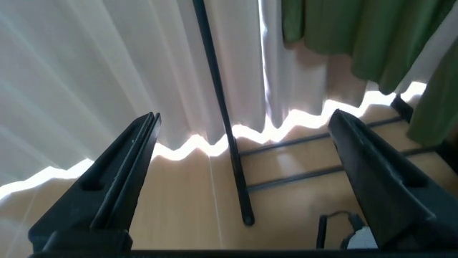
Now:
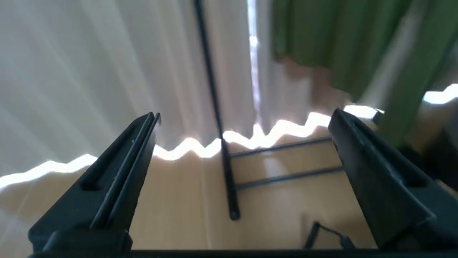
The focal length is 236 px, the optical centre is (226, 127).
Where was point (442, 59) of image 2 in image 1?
out of view
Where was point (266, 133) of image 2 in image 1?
[278, 126]
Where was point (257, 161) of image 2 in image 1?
[269, 158]
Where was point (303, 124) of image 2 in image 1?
[319, 114]
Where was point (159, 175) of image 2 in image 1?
[165, 178]
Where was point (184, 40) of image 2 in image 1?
[182, 30]
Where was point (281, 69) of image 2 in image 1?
[292, 57]
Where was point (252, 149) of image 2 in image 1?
[263, 144]
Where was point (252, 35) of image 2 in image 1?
[261, 22]
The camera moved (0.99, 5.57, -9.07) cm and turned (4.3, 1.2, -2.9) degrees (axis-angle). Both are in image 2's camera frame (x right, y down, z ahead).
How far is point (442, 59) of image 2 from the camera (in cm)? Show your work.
In image 1: out of view, so can't triangulate
Depth by eye ≈ 49.6 cm
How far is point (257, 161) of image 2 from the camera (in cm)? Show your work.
In image 1: (269, 158)
Lens distortion: small
With the camera's turn undone = (269, 158) rotated by (-4.3, -1.2, 2.9) degrees = (262, 178)
Parallax in y = 178 − 161 = 17 px
Pixels from centre = 178 − 127 = 51 px
Depth = (focal length × move down − pixels from centre × move ahead) ÷ parallax = (236 × 5.57 − 51 × (-9.07)) ÷ 17 = (1314.52 − (-462.57)) ÷ 17 = 1777.09 ÷ 17 = 104.5 cm
